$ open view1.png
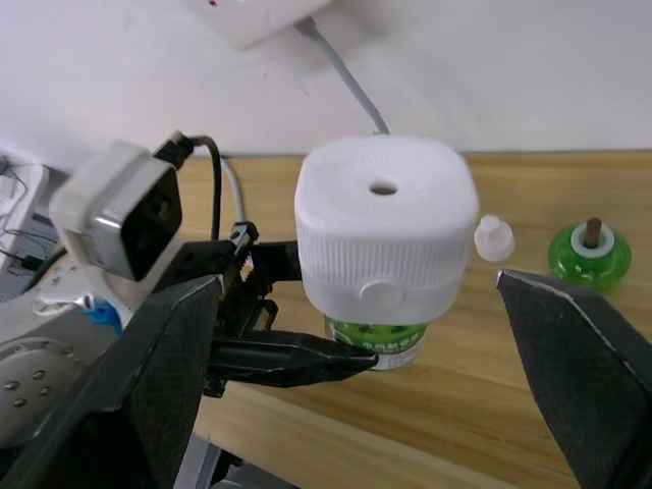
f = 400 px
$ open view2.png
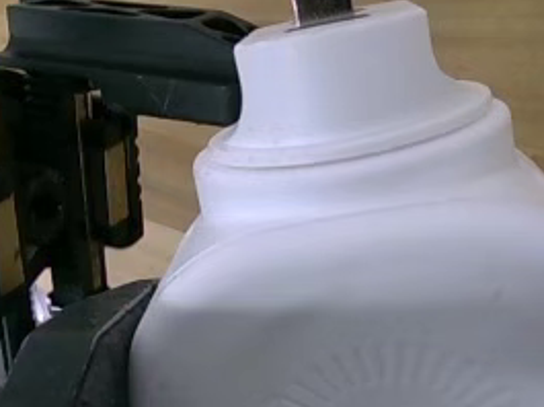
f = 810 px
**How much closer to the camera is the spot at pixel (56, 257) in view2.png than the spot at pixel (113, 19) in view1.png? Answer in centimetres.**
15.0cm

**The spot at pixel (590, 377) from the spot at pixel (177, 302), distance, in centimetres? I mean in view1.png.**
~7.7cm

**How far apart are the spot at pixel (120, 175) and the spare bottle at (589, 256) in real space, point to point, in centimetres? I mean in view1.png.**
~25.8cm

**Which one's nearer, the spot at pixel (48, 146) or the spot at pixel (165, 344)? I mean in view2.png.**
the spot at pixel (165, 344)

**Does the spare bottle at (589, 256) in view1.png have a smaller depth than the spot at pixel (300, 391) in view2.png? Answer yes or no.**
no

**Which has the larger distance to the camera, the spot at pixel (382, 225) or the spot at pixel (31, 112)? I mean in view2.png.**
the spot at pixel (31, 112)

